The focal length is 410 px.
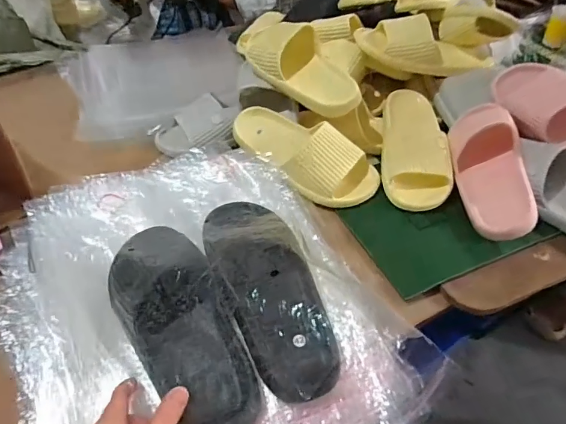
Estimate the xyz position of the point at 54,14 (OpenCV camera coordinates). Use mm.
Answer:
(-1331, -1152, 2415)

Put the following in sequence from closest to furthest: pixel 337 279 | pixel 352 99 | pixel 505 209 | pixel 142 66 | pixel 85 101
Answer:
1. pixel 337 279
2. pixel 505 209
3. pixel 352 99
4. pixel 85 101
5. pixel 142 66

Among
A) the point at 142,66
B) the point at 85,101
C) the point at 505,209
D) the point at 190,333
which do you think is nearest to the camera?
the point at 190,333

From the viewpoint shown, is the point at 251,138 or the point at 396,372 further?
the point at 251,138

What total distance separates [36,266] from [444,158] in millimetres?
586

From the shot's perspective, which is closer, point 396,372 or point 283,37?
point 396,372

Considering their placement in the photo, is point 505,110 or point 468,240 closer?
point 468,240

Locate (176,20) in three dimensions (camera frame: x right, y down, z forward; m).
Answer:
(-0.326, -0.590, 1.272)

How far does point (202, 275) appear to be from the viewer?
0.434m

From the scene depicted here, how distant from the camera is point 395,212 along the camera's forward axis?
2.044ft

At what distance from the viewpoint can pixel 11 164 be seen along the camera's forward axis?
605mm

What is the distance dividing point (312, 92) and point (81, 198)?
38.4 centimetres

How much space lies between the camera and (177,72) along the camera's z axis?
1.384 metres

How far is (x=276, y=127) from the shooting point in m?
0.681

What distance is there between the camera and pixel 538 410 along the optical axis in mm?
1376

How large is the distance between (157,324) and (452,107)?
62.9 centimetres

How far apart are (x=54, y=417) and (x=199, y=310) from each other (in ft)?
0.556

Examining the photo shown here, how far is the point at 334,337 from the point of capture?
17.30 inches

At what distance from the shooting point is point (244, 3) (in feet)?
4.010

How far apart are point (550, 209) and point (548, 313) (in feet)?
2.893

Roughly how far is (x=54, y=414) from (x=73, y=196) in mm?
298

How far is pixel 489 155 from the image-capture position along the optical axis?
61.6 cm

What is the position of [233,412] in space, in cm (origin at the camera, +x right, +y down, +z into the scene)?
(-4.8, 19.3, 39.8)
